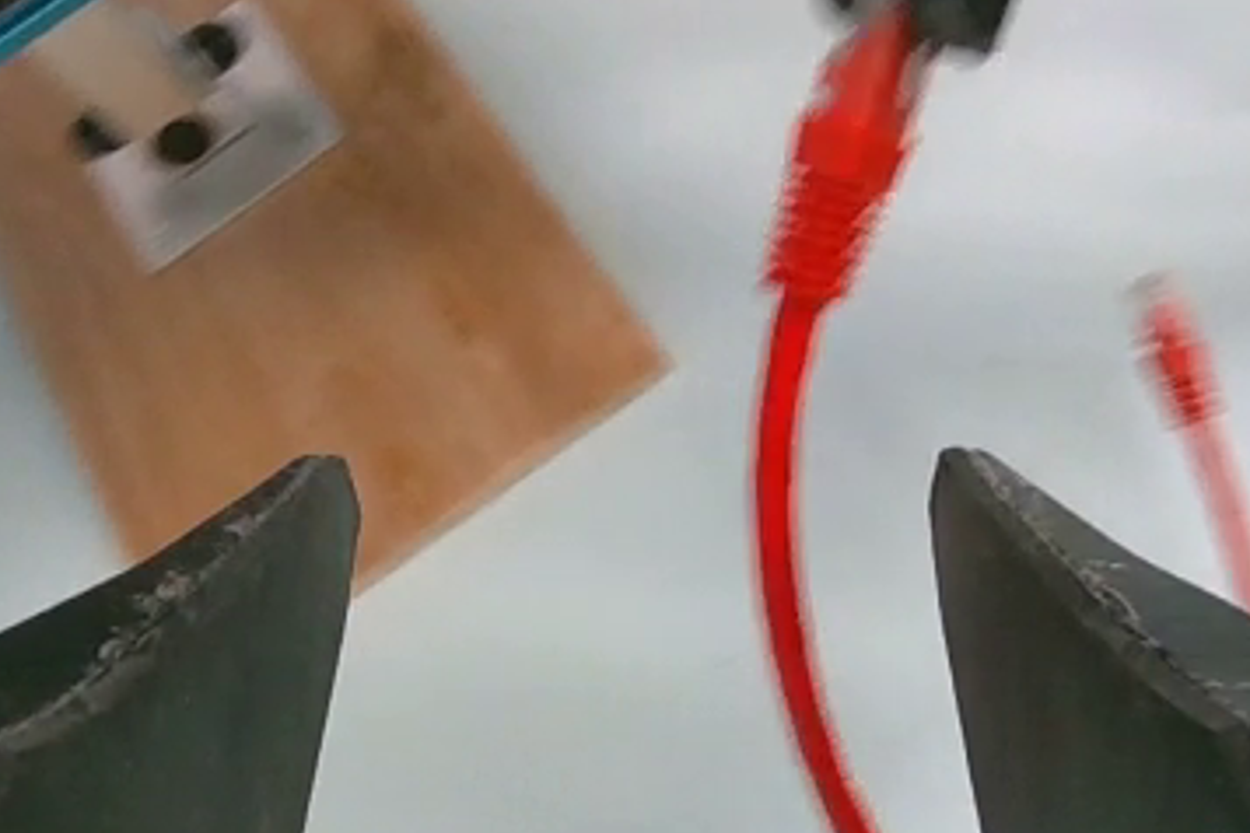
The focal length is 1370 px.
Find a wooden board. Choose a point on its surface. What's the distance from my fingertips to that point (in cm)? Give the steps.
Where the fingertips would meet: at (639, 491), depth ≈ 14.9 cm
Wooden board: at (400, 316), depth ≈ 54.1 cm
Forward = object depth − fingertip depth = 54.1 − 14.9 = 39.2 cm
Right of the fingertips ≈ -9.9 cm
Down from the fingertips ≈ -2.3 cm
Distance = √(forward² + right² + down²) = √(39.2² + (-9.9)² + (-2.3)²) = 40.5 cm
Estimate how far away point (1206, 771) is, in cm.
7.7
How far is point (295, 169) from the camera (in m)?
0.578
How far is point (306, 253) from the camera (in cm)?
56.1
